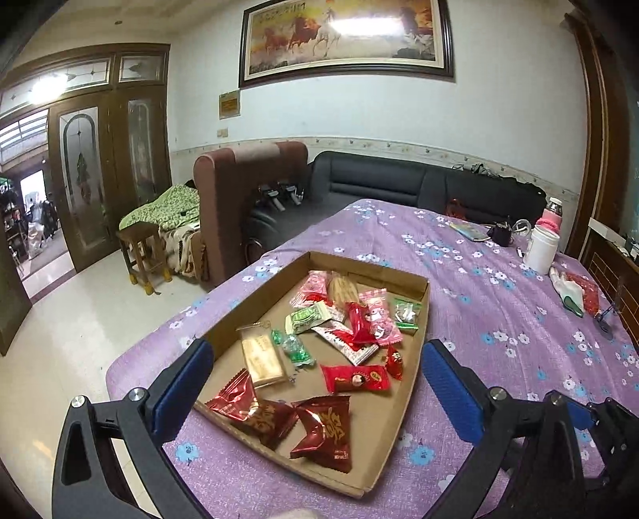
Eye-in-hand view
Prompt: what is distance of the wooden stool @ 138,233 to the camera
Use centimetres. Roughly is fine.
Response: The distance between the lens and the wooden stool @ 138,233 is 145 centimetres.

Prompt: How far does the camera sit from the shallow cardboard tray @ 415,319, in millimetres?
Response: The camera is separated from the shallow cardboard tray @ 415,319 by 300 millimetres.

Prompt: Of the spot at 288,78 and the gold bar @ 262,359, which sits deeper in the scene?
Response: As for the spot at 288,78 and the gold bar @ 262,359, the farther away is the spot at 288,78.

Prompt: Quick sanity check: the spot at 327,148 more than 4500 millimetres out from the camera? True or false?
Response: False.

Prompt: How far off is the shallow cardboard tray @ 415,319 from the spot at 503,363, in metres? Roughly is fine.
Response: Straight-line distance, the spot at 503,363 to the shallow cardboard tray @ 415,319: 0.15 metres.

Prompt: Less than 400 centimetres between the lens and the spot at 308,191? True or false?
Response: True.

